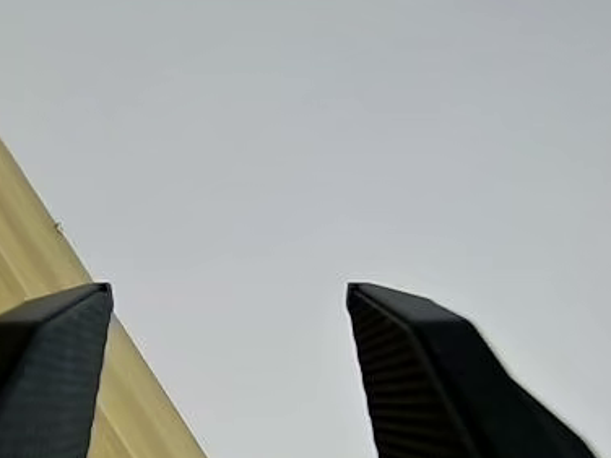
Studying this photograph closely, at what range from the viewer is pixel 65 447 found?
0.248ft

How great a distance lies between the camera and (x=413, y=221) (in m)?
0.769

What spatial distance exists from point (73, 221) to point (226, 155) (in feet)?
0.870

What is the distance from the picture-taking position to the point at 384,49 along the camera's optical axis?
0.786 m

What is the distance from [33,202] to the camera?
0.711 m

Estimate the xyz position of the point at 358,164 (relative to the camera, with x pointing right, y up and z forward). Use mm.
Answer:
(77, 96, 768)

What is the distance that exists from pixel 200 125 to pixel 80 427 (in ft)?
2.353

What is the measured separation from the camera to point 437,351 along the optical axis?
70mm

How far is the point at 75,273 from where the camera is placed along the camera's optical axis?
0.698 m

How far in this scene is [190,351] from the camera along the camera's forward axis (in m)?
0.737

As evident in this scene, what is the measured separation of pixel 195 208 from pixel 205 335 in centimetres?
19.7

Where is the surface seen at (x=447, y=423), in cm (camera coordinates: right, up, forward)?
(1.8, -2.5, 6.5)

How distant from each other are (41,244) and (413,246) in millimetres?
541

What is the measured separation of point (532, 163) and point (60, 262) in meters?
0.711

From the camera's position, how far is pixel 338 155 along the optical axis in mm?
767

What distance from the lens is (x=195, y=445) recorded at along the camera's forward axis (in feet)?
2.367

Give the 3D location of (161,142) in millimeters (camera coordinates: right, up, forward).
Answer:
(-226, 137, 756)

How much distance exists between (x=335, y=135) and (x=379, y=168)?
0.270 ft
